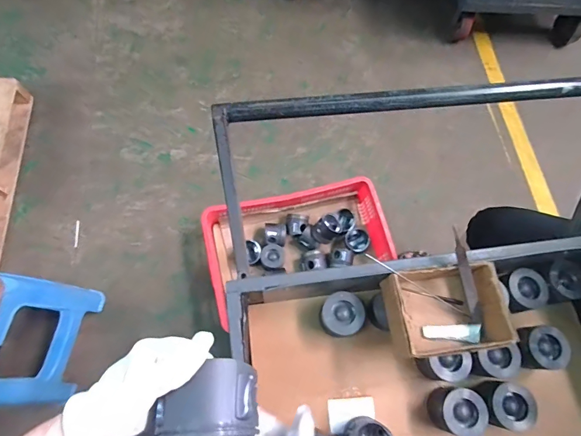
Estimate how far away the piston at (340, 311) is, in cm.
79.0
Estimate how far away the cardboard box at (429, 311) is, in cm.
72.1
